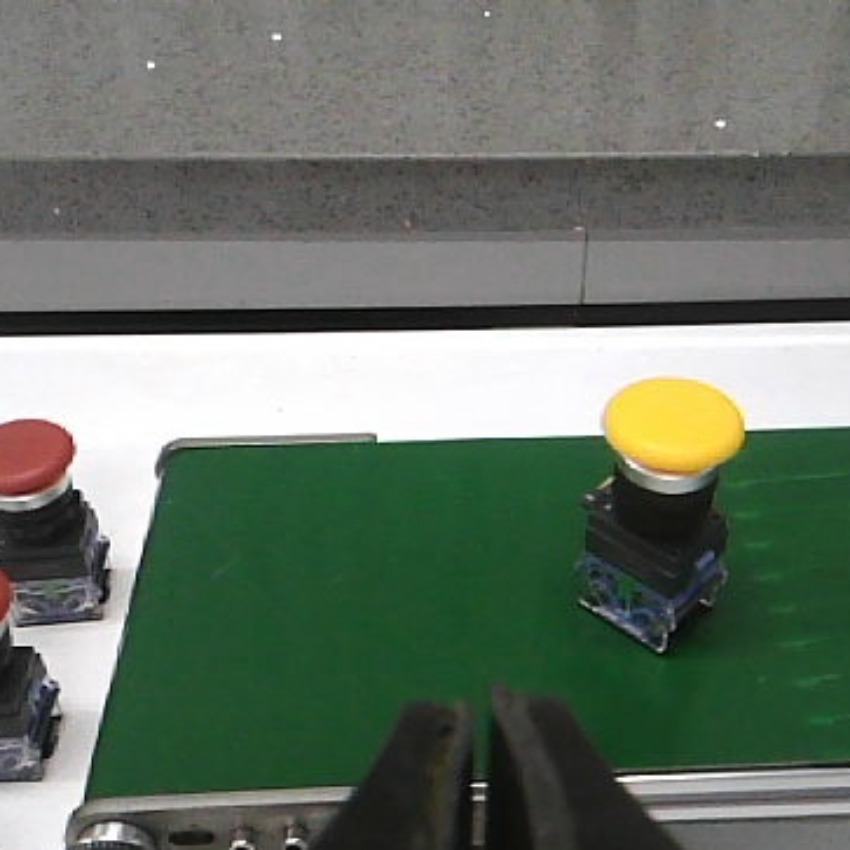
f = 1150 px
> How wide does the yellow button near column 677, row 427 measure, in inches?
Approx. 1.4 inches.
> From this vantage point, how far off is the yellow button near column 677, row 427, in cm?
Approx. 30.0 centimeters.
